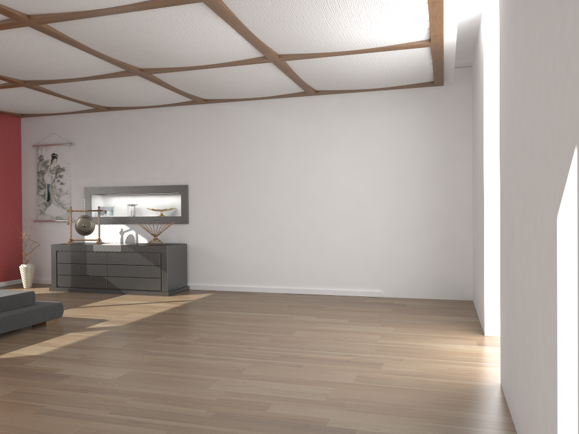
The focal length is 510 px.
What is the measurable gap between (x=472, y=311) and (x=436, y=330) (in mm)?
1002

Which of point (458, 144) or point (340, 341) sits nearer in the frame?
point (340, 341)

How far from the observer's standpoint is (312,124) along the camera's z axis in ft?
20.4

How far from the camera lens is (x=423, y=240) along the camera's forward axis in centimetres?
586

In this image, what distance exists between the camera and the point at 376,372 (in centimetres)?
316

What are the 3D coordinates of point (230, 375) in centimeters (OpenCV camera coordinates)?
(-36, 96, 312)

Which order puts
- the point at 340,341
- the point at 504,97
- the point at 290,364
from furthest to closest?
the point at 340,341 → the point at 290,364 → the point at 504,97

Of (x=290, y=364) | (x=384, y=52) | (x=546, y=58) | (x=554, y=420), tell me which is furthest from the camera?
(x=384, y=52)

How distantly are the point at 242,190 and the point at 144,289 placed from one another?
1711 mm

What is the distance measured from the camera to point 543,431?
1.65 meters

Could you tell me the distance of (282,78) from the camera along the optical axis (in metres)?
5.24

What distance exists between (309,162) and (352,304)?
180cm

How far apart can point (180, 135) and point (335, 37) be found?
3354 millimetres

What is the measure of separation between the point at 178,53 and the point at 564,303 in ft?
12.1

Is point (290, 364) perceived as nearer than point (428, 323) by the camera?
Yes

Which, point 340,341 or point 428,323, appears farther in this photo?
point 428,323

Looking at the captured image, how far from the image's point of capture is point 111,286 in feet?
21.0

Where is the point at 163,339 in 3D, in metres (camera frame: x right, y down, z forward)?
(-0.99, 0.96, 4.01)

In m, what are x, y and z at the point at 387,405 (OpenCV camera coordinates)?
(0.50, 0.96, 2.60)

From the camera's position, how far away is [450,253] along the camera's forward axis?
5774mm

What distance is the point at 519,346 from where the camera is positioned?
7.22 feet

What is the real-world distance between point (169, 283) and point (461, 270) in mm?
3423

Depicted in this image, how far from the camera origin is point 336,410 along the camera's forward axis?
2.55 m
